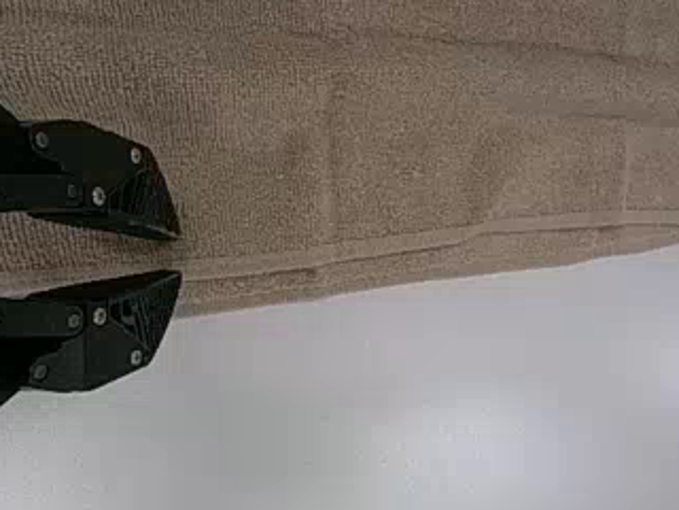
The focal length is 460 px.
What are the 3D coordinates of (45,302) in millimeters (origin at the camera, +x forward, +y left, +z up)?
(126, 81, -13)

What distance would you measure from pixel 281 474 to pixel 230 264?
0.404ft

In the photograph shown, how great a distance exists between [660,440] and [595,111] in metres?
0.262

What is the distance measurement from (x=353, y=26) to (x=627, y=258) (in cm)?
24.5

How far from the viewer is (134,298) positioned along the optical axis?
15.1 centimetres

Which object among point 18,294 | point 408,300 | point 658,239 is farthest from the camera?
point 658,239

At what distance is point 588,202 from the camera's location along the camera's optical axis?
0.946 feet

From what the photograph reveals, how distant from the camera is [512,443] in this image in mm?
308

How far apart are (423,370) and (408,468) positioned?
62 mm

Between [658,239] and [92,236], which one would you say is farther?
[658,239]

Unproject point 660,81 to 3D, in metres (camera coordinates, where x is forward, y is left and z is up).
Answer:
(0.294, -0.206, 0.111)

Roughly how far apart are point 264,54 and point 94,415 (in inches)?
7.37

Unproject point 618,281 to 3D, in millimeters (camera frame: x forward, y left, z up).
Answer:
(321, -195, -19)

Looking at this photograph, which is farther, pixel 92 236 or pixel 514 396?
pixel 514 396

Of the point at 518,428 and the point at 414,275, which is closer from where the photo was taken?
the point at 414,275

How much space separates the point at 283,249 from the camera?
228mm

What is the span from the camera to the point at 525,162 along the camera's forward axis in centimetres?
26.7

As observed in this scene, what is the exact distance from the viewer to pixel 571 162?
279 millimetres

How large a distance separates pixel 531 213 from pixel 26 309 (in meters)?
0.254

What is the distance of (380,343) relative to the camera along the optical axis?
26.5 cm

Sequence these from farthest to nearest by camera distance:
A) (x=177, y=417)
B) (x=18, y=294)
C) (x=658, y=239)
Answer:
(x=658, y=239) → (x=177, y=417) → (x=18, y=294)

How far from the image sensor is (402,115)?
0.787 ft

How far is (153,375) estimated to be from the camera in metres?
0.225
